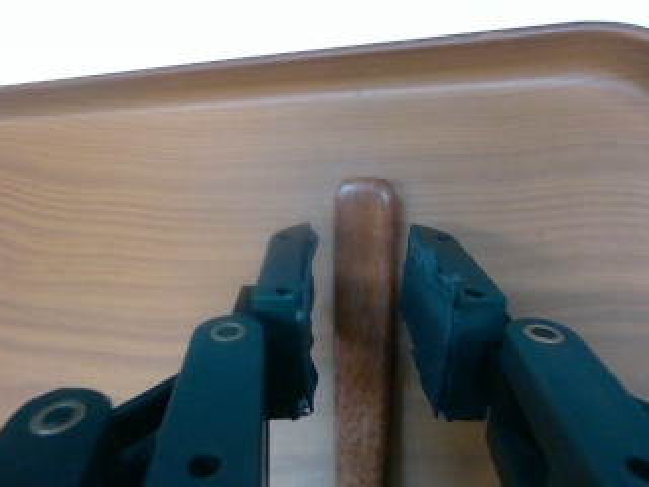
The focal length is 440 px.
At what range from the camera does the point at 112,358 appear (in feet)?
0.444

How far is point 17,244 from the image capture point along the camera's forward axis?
16.1 centimetres

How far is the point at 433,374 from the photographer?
81 millimetres

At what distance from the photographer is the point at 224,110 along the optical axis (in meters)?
0.147

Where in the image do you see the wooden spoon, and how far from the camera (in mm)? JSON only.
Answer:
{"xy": [368, 305], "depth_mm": 110}

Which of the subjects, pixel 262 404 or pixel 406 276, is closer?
pixel 262 404

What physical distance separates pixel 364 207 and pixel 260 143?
0.043 m

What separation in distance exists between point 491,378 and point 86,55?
19.6cm

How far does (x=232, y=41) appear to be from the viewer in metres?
0.158

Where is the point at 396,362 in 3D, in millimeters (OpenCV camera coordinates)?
(18, 30, 110)

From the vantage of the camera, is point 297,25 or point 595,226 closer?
point 595,226

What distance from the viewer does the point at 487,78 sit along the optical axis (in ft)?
0.394

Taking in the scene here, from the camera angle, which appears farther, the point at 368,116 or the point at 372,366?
the point at 368,116

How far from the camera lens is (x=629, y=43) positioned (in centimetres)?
10.6

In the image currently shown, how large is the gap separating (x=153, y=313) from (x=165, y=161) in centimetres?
5.2

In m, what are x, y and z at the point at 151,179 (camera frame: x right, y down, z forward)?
(-0.059, -0.022, 0.149)

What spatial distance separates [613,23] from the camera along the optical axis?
0.351 ft

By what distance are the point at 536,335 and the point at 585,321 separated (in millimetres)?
38
